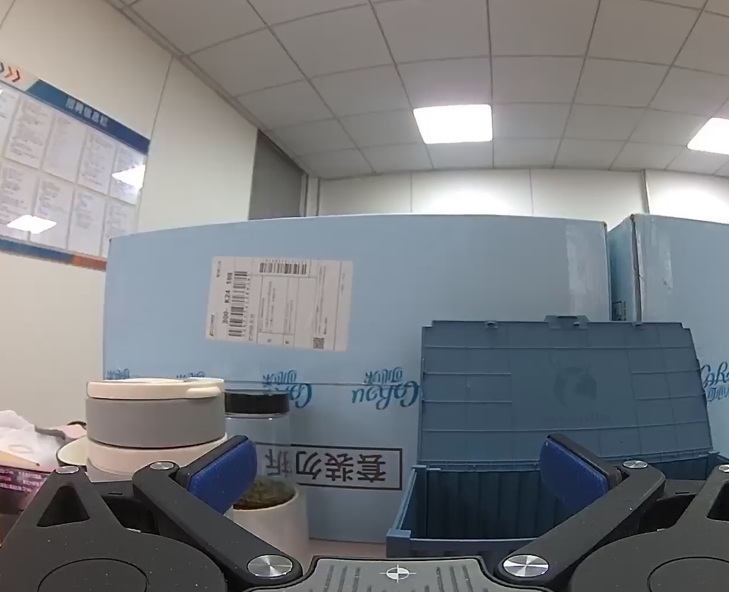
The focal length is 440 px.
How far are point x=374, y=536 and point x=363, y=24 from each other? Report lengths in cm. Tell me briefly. ~244cm
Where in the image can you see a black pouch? No black pouch in view, so I can't say.
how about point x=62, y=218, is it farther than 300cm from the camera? nope
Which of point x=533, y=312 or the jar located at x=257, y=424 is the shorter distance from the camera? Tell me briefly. The jar located at x=257, y=424.
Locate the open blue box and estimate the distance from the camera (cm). x=516, y=491, 23cm
